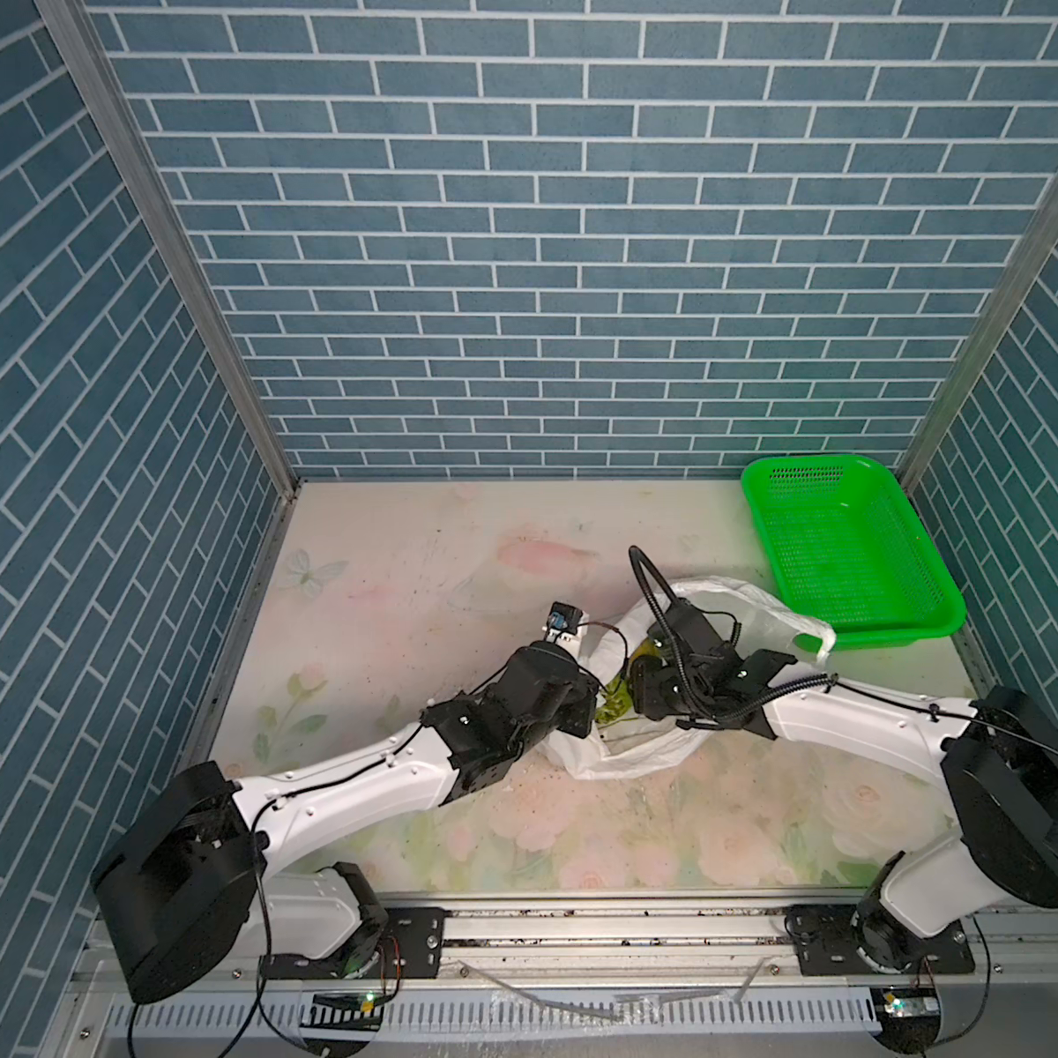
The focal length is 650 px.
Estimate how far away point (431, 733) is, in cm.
58.5
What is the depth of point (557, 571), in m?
1.112
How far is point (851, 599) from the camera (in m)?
1.071
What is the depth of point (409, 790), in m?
0.540
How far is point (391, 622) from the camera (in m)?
1.040
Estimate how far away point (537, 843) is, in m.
0.827
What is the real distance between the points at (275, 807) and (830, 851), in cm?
68.4
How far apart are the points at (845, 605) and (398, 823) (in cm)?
75.2
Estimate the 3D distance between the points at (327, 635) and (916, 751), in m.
0.843
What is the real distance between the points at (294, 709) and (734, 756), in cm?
63.5
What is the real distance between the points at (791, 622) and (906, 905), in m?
0.296
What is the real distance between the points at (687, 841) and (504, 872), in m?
0.234
